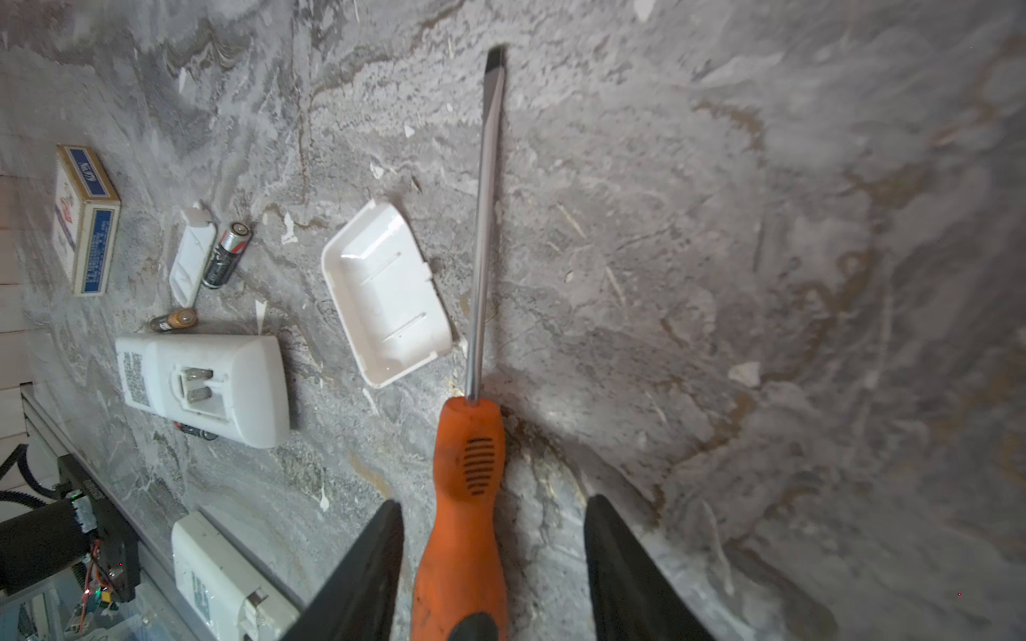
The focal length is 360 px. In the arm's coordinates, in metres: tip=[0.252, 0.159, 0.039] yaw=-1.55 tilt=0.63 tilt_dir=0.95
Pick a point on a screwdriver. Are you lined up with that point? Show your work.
Screwdriver: pixel (461, 584)
Going straight down, the gripper lands at: (527, 472)
Offset right in the image ~ -0.009 m
Offset up in the image ~ -0.023 m
Image right, in the arm's axes = (cos(yaw), sin(yaw)) = (cos(-1.55), sin(-1.55)) = (0.021, -1.000)
Image up, in the arm's axes = (-sin(yaw), cos(yaw)) = (1.000, 0.021)
Move = offset right * image right + offset up * image up = -0.009 * (0.021, -1.000) + (-0.023) * (1.000, 0.021) = (-0.023, 0.009) m
Target = tip + move = (0.252, 0.159) + (-0.023, 0.009) = (0.229, 0.168) m
Length of the move = sqrt((-0.023)**2 + 0.009**2) = 0.025 m
Lined up (within 0.02 m)? 0.025 >= 0.02, so no
